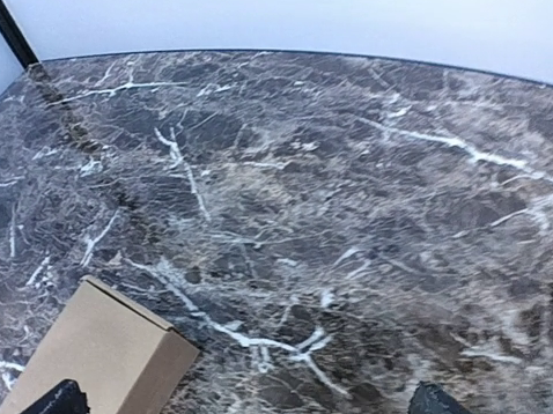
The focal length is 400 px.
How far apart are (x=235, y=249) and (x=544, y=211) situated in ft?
0.935

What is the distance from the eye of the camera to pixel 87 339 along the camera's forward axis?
0.249 m

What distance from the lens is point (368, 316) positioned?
0.286 meters

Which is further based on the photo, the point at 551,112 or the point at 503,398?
the point at 551,112

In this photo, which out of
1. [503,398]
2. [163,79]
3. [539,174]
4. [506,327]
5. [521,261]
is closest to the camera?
[503,398]

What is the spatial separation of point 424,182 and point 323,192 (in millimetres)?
95

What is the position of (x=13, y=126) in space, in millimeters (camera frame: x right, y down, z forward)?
(-435, -136, 549)

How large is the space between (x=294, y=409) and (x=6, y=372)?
273 millimetres

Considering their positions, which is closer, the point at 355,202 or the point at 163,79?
the point at 355,202

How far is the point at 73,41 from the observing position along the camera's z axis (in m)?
0.650

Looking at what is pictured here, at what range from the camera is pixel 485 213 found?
0.319 m

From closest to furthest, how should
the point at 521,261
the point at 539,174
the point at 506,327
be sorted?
the point at 506,327, the point at 521,261, the point at 539,174

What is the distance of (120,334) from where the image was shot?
24.8 centimetres

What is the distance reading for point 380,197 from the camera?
34.8 centimetres

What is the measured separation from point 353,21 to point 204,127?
0.240 meters

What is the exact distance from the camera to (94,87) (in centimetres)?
55.7

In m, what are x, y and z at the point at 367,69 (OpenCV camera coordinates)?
(0.114, -0.168, 0.462)

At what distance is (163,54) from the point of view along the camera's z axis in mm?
570

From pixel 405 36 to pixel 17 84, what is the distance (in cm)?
70.6

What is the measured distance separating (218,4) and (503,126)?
1.342 feet

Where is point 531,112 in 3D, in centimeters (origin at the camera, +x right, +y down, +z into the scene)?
(29.2, -10.6, 38.0)

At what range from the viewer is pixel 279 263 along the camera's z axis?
325 mm

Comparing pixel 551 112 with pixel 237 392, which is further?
pixel 551 112
